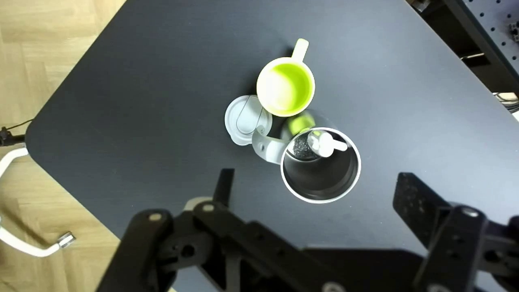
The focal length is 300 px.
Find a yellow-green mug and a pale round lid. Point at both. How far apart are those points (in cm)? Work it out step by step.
Yellow-green mug: pixel (285, 86), depth ≈ 51.7 cm
Pale round lid: pixel (247, 119), depth ≈ 53.5 cm
Difference across the image ≈ 8.8 cm
Depth difference = 53.5 - 51.7 = 1.8 cm
Straight-line distance = sqrt(difference across the image^2 + depth difference^2) = sqrt(8.8^2 + 1.8^2) = 9.0 cm
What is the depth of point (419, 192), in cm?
13.7
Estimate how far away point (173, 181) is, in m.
0.58
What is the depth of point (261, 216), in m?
0.58
